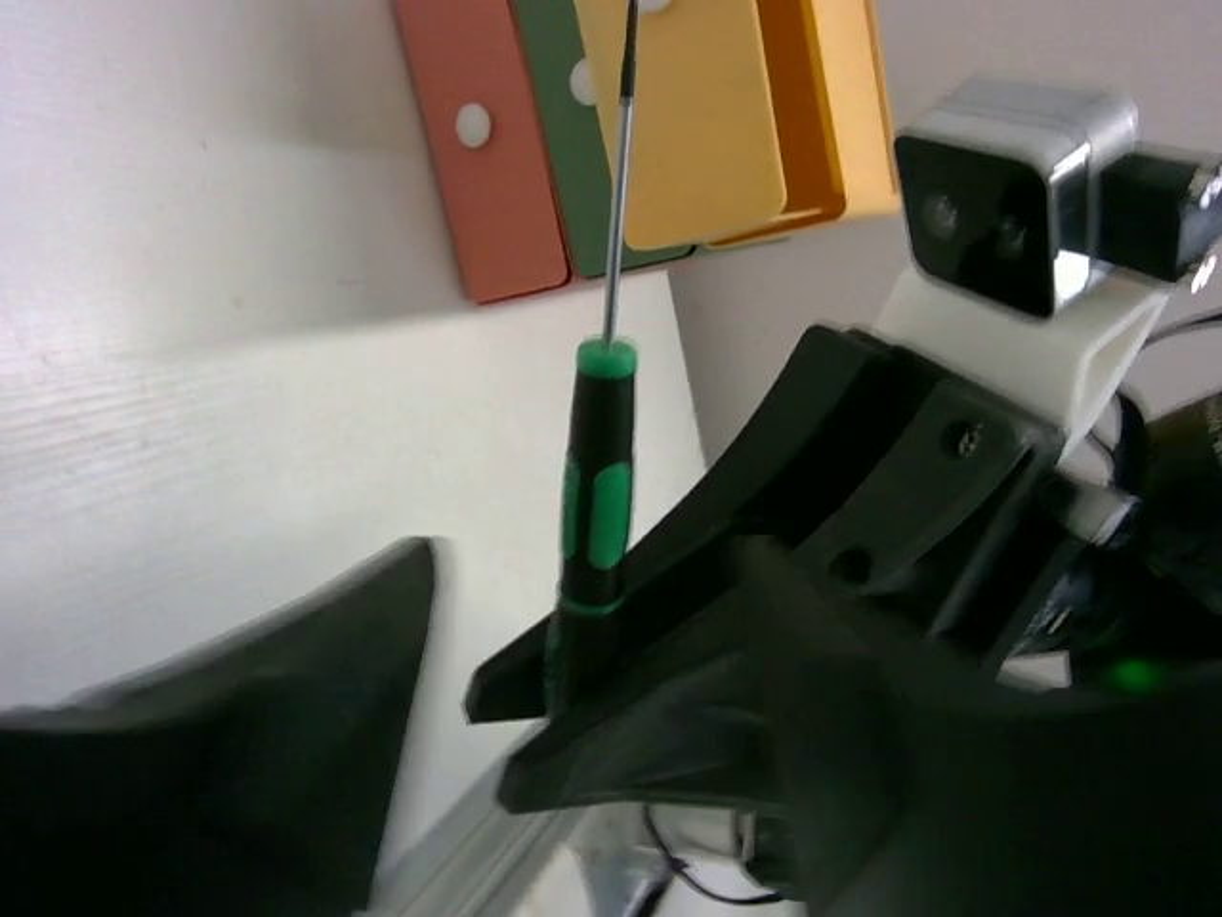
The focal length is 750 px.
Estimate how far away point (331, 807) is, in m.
0.105
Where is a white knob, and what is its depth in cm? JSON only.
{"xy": [472, 125], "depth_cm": 38.9}
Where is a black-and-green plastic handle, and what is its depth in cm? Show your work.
Location: (596, 524)
Edges: (566, 475), (633, 478)
Size in the image = sqrt((633 - 566)**2 + (478 - 475)**2) = 67 px
True size ~ 1.1 cm
Distance from the camera = focal length * true size / size in the image = 750 * 1.1 / 67 = 12.3 cm
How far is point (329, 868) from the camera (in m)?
0.104
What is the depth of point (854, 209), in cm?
35.2
